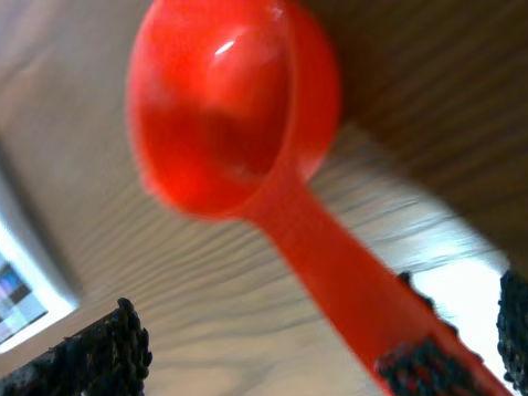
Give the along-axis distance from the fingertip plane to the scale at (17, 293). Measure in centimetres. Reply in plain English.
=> The along-axis distance from the fingertips to the scale at (17, 293) works out to 11.8 centimetres.
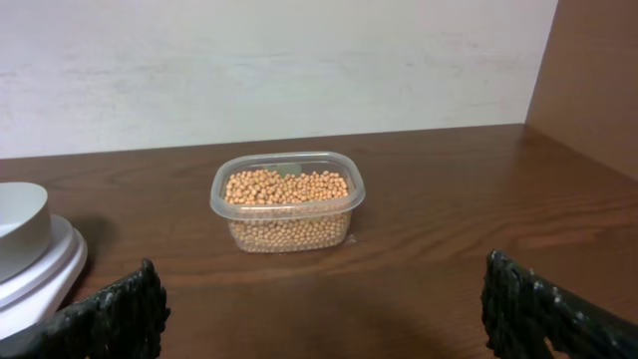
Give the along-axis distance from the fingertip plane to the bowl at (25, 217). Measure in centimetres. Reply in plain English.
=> The along-axis distance from the fingertips to the bowl at (25, 217) works out to 16.0 centimetres.
